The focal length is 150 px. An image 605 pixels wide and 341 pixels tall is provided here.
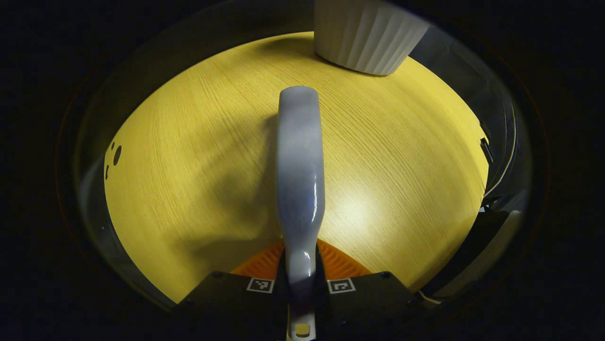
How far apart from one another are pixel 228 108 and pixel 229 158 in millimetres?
79

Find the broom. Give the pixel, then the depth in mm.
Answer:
(300,166), 83 mm

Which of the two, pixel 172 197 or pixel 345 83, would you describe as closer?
pixel 172 197

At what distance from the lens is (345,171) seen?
153 mm

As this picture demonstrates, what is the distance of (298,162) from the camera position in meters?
0.084

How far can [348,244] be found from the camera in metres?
0.138

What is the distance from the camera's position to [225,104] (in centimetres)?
16.1

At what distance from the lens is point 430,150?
0.171 metres

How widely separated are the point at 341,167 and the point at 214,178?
13.5 centimetres

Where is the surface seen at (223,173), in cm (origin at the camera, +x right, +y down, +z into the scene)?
(-8.2, 0.0, 14.4)

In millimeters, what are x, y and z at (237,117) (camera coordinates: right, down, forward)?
(-77, -76, 158)

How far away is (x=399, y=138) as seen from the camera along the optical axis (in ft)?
0.554

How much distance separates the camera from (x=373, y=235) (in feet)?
0.464

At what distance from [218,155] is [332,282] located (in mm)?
165

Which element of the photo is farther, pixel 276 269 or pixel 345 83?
pixel 345 83

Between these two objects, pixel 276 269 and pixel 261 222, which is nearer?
pixel 276 269

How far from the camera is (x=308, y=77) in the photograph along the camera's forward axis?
0.180 metres

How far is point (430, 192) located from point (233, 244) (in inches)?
10.38
